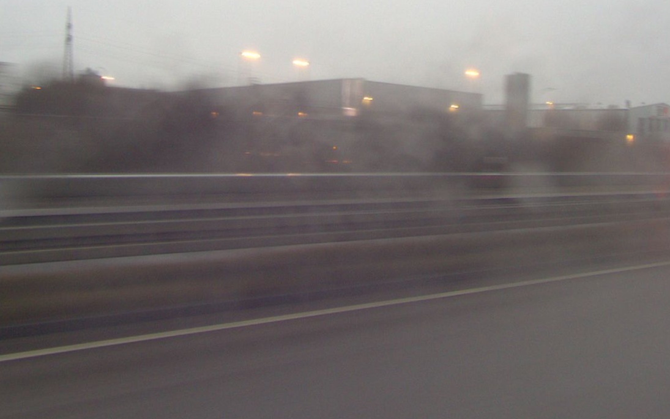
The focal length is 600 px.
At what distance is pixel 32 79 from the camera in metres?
35.7

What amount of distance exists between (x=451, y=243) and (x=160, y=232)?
432cm

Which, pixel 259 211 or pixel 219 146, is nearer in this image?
pixel 259 211

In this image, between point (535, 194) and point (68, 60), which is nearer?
point (535, 194)

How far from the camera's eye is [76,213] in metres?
5.93

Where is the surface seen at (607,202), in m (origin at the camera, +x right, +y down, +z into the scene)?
(4.22, -0.12, 9.78)

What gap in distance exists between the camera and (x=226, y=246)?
638cm

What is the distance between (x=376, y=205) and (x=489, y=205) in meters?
1.67

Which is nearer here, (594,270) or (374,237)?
(594,270)

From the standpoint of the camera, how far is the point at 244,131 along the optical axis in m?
22.7

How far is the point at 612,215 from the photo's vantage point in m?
10.2

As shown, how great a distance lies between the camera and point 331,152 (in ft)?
79.6

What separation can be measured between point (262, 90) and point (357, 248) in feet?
54.2

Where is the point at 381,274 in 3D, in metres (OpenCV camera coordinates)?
(0.51, 0.70, 6.96)

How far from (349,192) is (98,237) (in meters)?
3.19

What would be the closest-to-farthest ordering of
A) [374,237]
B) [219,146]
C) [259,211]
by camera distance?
[259,211] < [374,237] < [219,146]

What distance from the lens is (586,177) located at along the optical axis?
9.84 metres

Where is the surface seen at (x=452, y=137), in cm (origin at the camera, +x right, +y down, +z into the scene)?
(537, -320, 2807)

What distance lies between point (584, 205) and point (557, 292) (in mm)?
3697

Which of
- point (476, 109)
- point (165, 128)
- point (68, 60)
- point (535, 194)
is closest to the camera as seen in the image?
point (535, 194)

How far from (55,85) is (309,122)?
20473mm

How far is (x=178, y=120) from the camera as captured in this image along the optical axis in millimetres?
20793

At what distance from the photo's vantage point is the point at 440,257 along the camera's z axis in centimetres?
773
